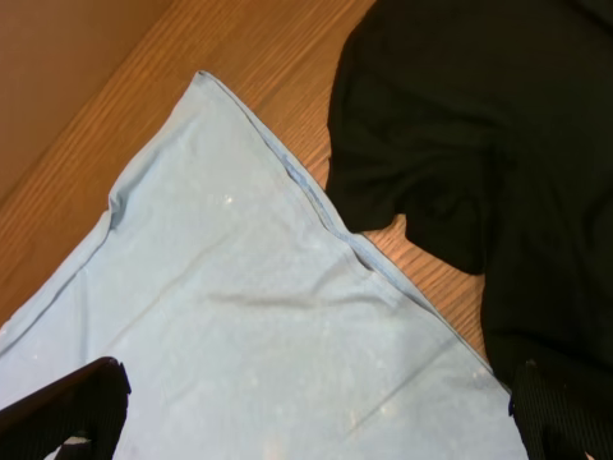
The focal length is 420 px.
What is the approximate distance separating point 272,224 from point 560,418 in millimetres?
352

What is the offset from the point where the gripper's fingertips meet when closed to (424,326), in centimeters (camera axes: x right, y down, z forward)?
(10.4, 5.2, 27.4)

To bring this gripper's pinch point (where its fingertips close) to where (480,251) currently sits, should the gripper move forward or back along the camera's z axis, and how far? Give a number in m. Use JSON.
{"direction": "forward", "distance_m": 0.253}

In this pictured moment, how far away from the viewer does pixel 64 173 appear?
49.5 centimetres

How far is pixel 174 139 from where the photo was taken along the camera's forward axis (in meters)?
0.452

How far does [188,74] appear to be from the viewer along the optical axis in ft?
1.506

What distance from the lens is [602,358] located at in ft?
1.039

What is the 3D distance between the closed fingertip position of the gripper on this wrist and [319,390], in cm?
31.7

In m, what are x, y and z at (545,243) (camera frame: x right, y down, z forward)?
(0.189, 0.011, 0.319)

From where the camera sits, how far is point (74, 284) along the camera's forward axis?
1.566 feet

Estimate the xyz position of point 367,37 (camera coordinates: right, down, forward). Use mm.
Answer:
(58, -183, 390)

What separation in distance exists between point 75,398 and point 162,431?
0.410 metres

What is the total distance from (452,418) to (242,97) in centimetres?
37.1

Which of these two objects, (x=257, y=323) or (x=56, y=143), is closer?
(x=257, y=323)

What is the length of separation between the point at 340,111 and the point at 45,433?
0.368m

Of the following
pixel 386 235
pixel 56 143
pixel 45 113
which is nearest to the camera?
pixel 386 235

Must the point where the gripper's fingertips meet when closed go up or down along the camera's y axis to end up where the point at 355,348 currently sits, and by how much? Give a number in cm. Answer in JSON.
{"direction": "down", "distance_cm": 7.5}

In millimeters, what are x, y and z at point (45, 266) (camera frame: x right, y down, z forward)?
(-305, 43, 491)

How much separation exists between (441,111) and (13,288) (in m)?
0.519

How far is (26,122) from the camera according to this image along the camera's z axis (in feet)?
1.498

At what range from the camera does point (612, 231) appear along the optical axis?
32.3 centimetres

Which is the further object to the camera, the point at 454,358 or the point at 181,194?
the point at 181,194

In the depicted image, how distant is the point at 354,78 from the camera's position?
15.58 inches

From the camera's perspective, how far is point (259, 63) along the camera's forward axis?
1.431ft

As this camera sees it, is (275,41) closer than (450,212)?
No

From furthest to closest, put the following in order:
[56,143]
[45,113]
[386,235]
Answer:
[56,143]
[45,113]
[386,235]

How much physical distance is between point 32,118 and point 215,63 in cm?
20.9
